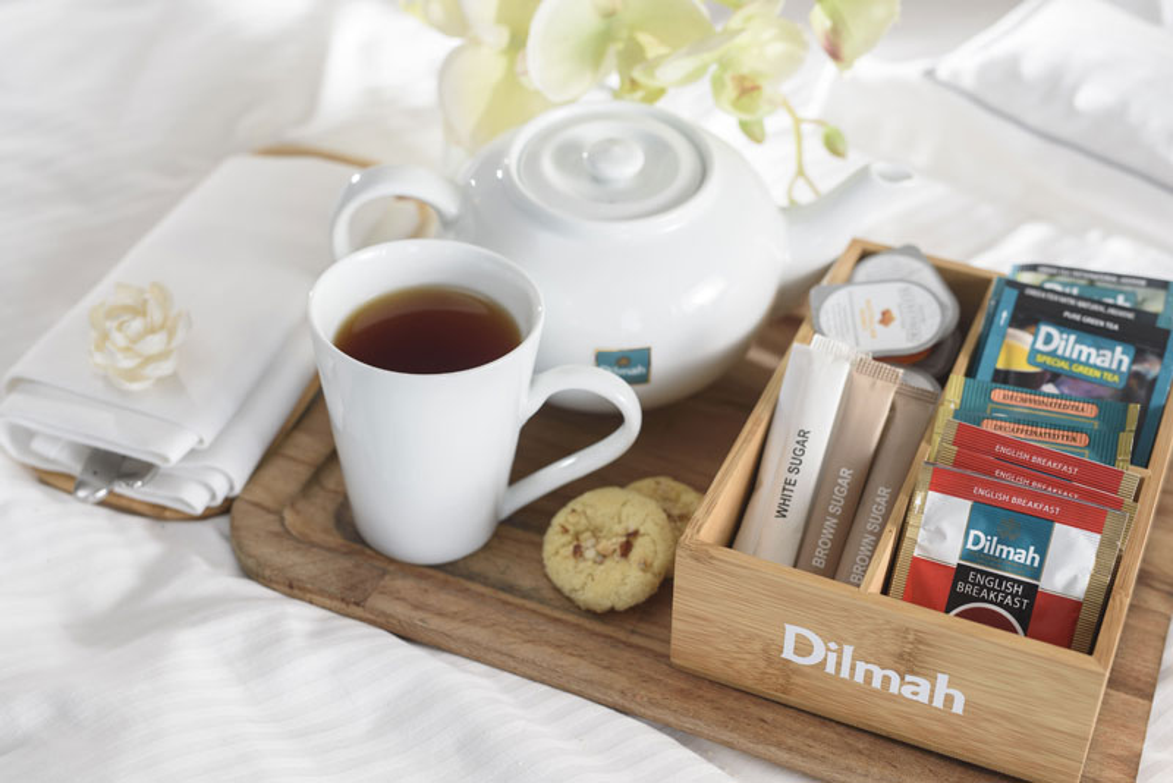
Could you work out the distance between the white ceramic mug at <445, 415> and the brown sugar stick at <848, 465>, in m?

roughly 0.147 m

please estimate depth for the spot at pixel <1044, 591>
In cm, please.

roughly 55.8 cm

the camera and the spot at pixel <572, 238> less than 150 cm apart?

yes

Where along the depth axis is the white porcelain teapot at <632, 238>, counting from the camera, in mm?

roughly 626 mm

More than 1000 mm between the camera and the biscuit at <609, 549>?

no

